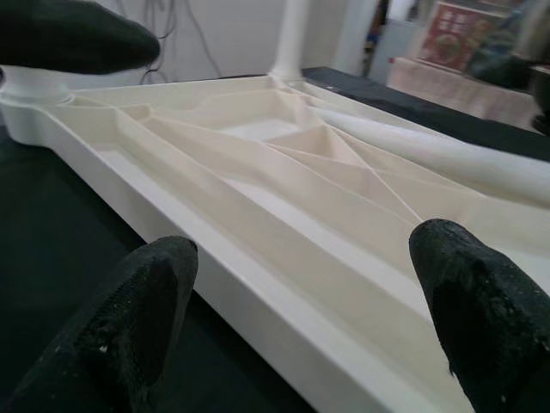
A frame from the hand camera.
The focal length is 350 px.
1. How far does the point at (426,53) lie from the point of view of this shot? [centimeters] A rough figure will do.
116 cm.
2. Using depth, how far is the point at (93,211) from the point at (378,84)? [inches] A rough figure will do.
24 in.
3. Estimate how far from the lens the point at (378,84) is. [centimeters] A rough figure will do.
69 cm.
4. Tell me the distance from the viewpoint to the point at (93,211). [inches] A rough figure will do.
9 in.
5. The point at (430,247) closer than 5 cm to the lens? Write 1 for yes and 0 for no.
0
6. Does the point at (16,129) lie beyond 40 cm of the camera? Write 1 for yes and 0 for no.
0
